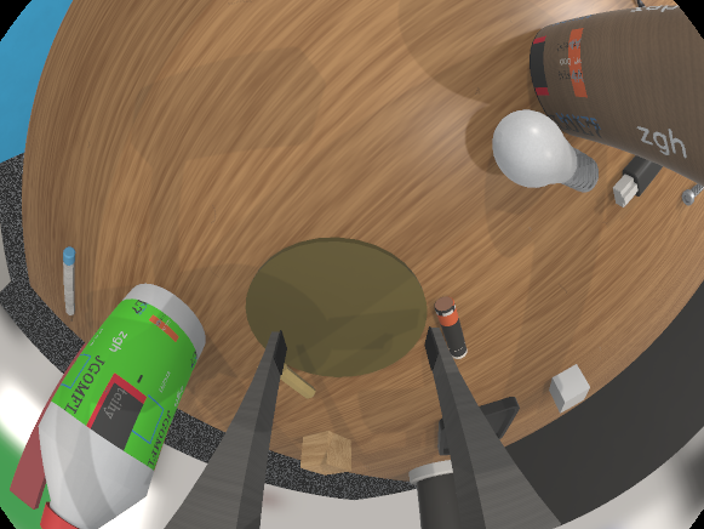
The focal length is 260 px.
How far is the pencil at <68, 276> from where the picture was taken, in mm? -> The camera sees the pencil at <68, 276> at a depth of 110 millimetres.
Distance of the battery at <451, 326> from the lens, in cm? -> Seen from the camera, the battery at <451, 326> lies at a depth of 12.5 centimetres.
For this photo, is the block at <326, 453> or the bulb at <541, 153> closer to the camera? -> Of the bulb at <541, 153> and the block at <326, 453>, the one nearer the lens is the bulb.
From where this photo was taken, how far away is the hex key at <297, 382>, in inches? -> The depth of the hex key at <297, 382> is 6.1 inches.
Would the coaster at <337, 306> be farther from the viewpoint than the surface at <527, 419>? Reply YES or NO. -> NO
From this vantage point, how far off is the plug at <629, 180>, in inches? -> From where the picture was taken, the plug at <629, 180> is about 3.1 inches away.
